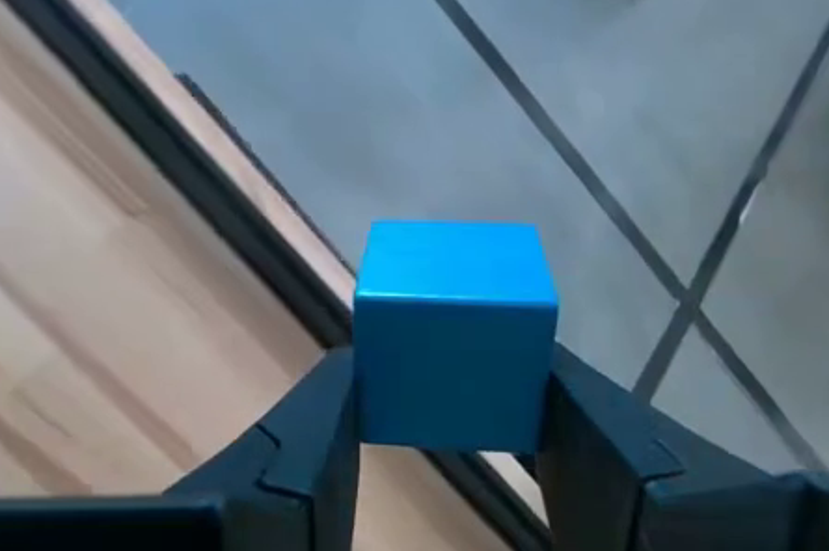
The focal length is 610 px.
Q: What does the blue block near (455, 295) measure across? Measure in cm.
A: about 3.0 cm
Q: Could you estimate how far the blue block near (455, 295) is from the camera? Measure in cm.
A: about 8.8 cm
